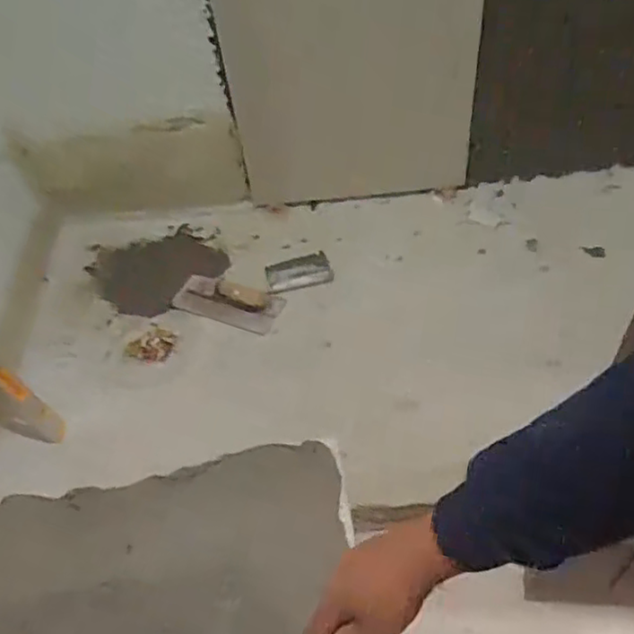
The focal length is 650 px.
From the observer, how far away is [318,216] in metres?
1.695

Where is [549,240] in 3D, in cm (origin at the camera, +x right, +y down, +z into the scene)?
(60.7, -19.9, 167.4)

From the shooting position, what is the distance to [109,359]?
1.566 meters

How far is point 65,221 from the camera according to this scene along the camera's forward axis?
1843 millimetres

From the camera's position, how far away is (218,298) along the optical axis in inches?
64.38

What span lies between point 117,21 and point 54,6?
0.154 m

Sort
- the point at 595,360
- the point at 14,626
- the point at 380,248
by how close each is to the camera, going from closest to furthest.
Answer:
the point at 14,626
the point at 595,360
the point at 380,248

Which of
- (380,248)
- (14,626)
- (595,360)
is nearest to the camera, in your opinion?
(14,626)

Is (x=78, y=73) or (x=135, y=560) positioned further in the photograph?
(x=78, y=73)

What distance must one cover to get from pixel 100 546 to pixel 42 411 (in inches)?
27.25

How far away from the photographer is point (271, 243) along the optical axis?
1.710 m

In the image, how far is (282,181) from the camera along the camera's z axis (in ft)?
6.192

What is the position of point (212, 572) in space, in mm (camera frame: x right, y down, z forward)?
(-122, 298, 767)

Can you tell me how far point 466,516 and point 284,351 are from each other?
1070 mm

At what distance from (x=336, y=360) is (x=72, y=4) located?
1.093 meters

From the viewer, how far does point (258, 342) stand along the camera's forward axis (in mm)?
1543

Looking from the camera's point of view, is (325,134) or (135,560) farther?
(325,134)

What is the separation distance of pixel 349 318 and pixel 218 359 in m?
0.327

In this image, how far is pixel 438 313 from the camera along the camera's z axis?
1568mm

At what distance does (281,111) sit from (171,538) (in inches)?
45.70

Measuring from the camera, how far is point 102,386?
152.7cm

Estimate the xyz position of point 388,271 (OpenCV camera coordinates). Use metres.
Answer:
(0.189, -0.121, 1.701)

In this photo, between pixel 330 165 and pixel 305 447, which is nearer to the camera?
pixel 305 447
